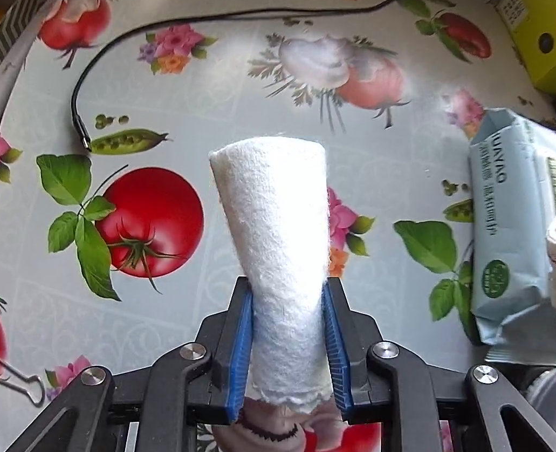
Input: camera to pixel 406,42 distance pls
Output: 9.8 inches.
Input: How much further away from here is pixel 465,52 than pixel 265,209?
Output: 5.7 inches.
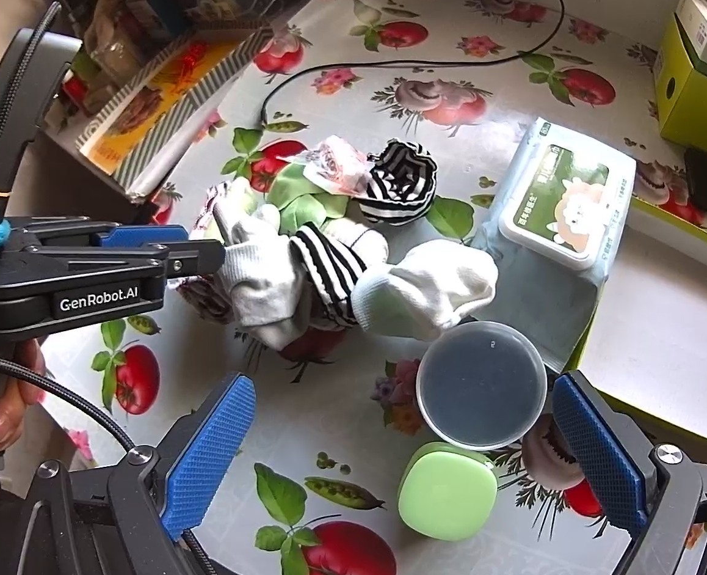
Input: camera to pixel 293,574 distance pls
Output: 8.5 inches.
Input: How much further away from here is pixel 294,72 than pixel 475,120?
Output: 3.5 inches.
